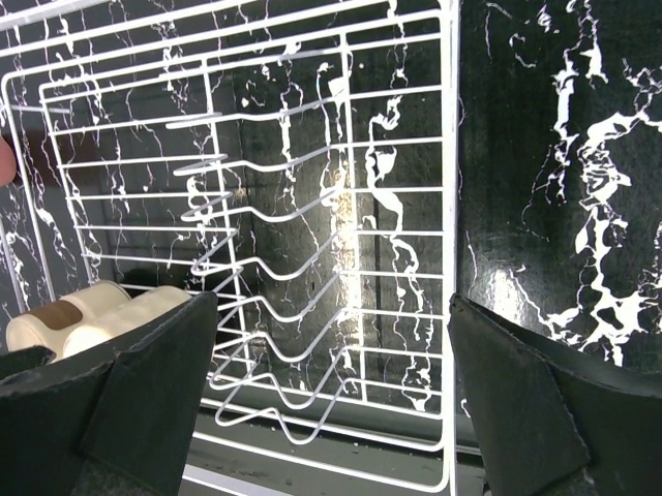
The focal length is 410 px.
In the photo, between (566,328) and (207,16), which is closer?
(566,328)

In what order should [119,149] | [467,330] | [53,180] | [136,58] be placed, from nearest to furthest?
1. [467,330]
2. [136,58]
3. [119,149]
4. [53,180]

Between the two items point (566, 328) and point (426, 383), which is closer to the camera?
point (566, 328)

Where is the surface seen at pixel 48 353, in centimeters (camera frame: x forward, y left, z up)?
(28.5, 20.5, -7.2)

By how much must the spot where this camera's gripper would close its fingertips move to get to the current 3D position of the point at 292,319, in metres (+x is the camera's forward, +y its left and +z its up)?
(0.200, 0.035, -0.039)

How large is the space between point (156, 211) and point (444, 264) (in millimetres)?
269

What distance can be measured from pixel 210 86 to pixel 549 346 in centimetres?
32.1

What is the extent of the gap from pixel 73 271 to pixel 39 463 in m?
0.46

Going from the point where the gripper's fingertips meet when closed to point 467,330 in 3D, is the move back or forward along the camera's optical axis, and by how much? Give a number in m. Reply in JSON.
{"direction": "back", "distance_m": 0.022}

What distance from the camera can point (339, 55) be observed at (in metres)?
0.28

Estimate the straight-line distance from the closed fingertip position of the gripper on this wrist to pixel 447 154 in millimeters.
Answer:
162

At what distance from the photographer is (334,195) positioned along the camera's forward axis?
12.28 inches

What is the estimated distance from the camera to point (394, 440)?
0.34 meters

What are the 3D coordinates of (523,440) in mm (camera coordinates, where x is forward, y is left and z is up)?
(89, -42, -42)

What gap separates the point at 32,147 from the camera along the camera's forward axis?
1.397 feet

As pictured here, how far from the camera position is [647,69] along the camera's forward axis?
0.735 feet

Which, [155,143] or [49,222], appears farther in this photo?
[49,222]

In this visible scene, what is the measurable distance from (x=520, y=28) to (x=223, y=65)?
21.5 centimetres

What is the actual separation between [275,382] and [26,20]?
1.050 ft

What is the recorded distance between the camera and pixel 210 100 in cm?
30.3

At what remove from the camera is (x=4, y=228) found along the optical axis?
0.48 m

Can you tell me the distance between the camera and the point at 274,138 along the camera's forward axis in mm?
319

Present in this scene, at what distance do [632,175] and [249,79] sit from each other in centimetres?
27.0

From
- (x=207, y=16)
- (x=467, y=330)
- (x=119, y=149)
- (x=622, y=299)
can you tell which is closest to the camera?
(x=467, y=330)

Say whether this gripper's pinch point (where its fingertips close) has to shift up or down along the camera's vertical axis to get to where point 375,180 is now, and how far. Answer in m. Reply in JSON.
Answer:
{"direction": "up", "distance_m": 0.072}

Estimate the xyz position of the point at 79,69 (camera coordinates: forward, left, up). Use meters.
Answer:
(0.376, 0.241, 0.172)

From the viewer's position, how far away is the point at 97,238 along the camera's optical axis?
42.2cm
